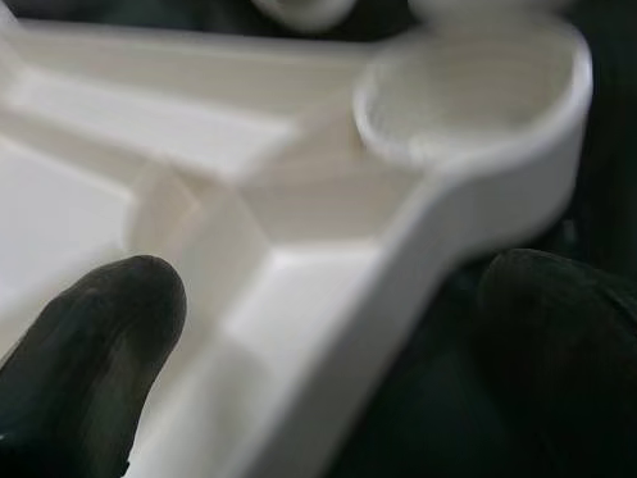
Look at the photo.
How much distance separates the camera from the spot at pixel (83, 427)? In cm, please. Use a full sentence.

The spot at pixel (83, 427) is at a depth of 6.1 centimeters.

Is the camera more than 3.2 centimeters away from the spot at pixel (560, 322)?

Yes.

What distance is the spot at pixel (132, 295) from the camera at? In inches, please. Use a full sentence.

The distance between the lens and the spot at pixel (132, 295) is 3.0 inches.

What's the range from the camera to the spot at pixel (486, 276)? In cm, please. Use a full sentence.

Relative to the camera, the spot at pixel (486, 276) sits at a depth of 9.7 centimeters.

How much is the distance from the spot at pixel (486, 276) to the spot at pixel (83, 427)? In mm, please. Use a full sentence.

The Euclidean distance from the spot at pixel (486, 276) to the spot at pixel (83, 427) measures 71 millimeters.

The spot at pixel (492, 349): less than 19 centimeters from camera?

Yes.

